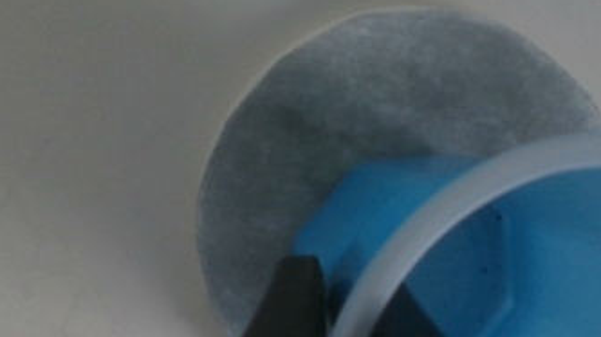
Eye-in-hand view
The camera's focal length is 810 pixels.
measured depth of the cup mat at (369, 132)	6.2 inches
camera depth of pixel (235, 137)	6.1 inches
nearest to cam (pixel (358, 81)|pixel (356, 327))	pixel (356, 327)
pixel (316, 274) depth	4.4 inches
camera depth of pixel (184, 168)	6.1 inches
pixel (127, 116) depth from viewpoint	6.1 inches
viewer distance to pixel (497, 188)	6.0 inches
Distance (the cup mat at (369, 132), pixel (497, 188))	1.0 inches
